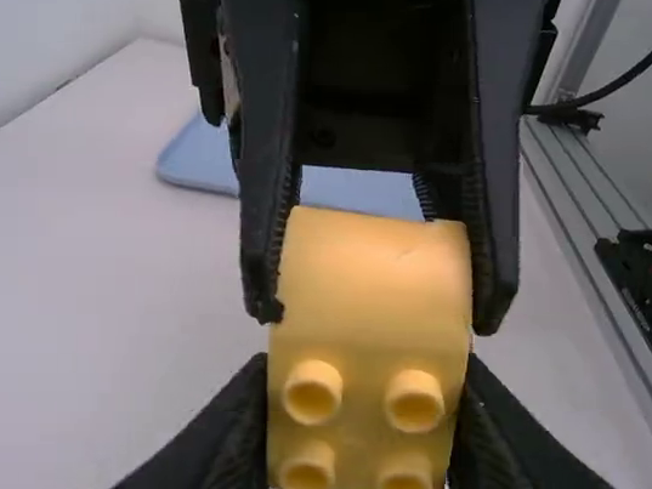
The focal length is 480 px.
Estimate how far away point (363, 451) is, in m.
0.079
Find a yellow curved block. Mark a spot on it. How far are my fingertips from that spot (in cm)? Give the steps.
Where the fingertips would meet: pixel (361, 374), depth ≈ 9.5 cm
Yellow curved block: pixel (370, 340), depth ≈ 7.4 cm
Ahead = object depth − fingertip depth = 7.4 − 9.5 = -2.1 cm
Right of the fingertips ≈ 0.1 cm
Down from the fingertips ≈ -1.3 cm
Straight-line distance = √(ahead² + right² + down²) = √((-2.1)² + 0.1² + (-1.3)²) = 2.5 cm
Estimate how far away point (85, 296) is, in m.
0.374
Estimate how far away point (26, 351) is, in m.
0.327
